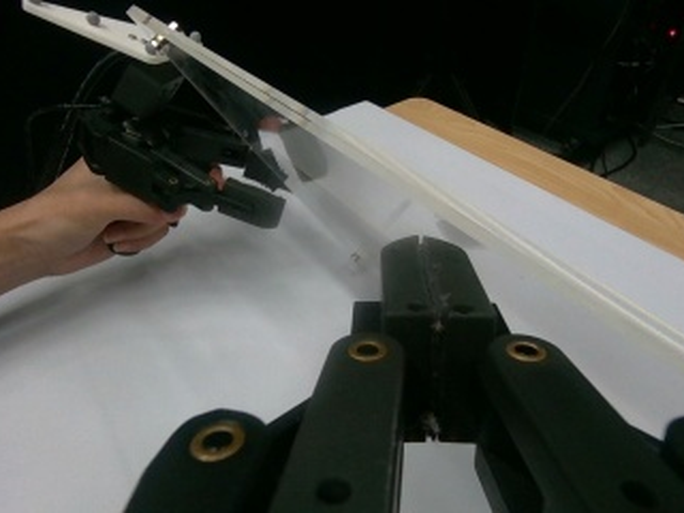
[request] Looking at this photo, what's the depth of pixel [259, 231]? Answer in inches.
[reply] ~17.4 in
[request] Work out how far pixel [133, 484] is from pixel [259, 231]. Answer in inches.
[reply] ~9.1 in
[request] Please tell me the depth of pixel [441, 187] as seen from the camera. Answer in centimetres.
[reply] ~47.7 cm
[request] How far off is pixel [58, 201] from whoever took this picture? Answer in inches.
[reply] ~12.3 in
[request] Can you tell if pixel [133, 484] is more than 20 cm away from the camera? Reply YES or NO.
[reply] YES
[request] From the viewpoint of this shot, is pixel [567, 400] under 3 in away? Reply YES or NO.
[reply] YES
